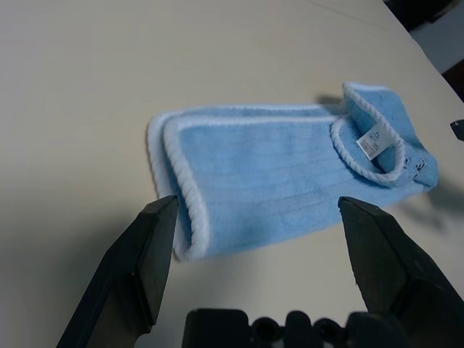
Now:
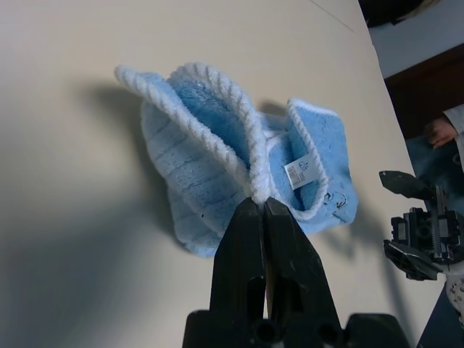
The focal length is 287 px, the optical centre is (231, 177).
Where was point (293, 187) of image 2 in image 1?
[369, 158]
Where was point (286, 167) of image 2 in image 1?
[357, 141]
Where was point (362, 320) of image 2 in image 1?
on the gripper
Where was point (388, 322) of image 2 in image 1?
on the gripper
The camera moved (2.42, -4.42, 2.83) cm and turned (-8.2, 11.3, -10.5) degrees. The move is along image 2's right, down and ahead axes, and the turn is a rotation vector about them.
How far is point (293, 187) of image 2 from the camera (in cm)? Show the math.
Match in image 1: (369, 158)
Lens distortion: small
Without the rotation = (369, 158) rotated by (8.2, -11.3, 10.5) degrees = (311, 138)
Disparity in y = 138 - 187 = -49 px
Pixels from centre = 138 - 177 = -39 px
Depth = (focal length · move down - pixels from centre · move ahead) / disparity = (287 · (-4.42) - (-39) · 2.83) / (-49) = (-1268.54 - (-110.37)) / (-49) = -1158.17 / (-49) = 23.6 cm
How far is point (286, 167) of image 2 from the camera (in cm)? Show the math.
Match in image 1: (357, 141)
Lens distortion: small
Without the rotation = (357, 141) rotated by (8.2, -11.3, 10.5) degrees = (304, 120)
Disparity in y = 120 - 167 = -47 px
Pixels from centre = 120 - 177 = -57 px
Depth = (focal length · move down - pixels from centre · move ahead) / disparity = (287 · (-4.42) - (-57) · 2.83) / (-47) = (-1268.54 - (-161.31)) / (-47) = -1107.23 / (-47) = 23.6 cm
